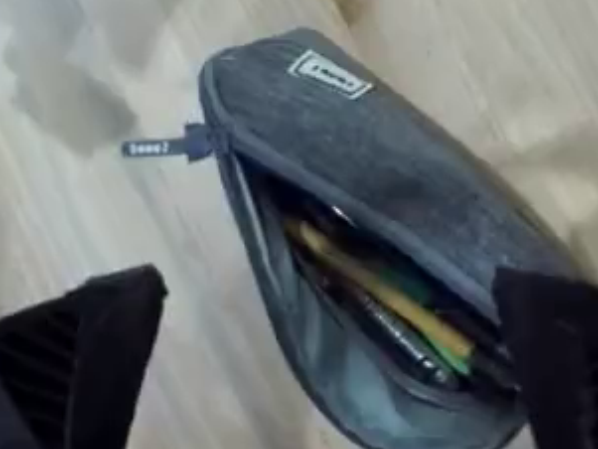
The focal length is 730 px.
<question>Please report the distance between the lens and the surface at [503, 219]. Use a full sentence.</question>
<answer>In camera coordinates, the surface at [503, 219] has a depth of 31.8 centimeters.</answer>
<question>how far away is the surface at [96, 310] from the camera in this shot
Use a full sentence.</question>
<answer>In camera coordinates, the surface at [96, 310] has a depth of 16.5 centimeters.</answer>
<question>whats closer to the camera the surface at [10, 283] or the surface at [289, 10]
Use a full sentence.</question>
<answer>Comparing how far the surface at [10, 283] and the surface at [289, 10] are from the camera, the nearer is the surface at [289, 10].</answer>
<question>Camera distance of the surface at [48, 118]? Use a full sentence.</question>
<answer>Measured from the camera, the surface at [48, 118] is 45.8 centimeters away.</answer>
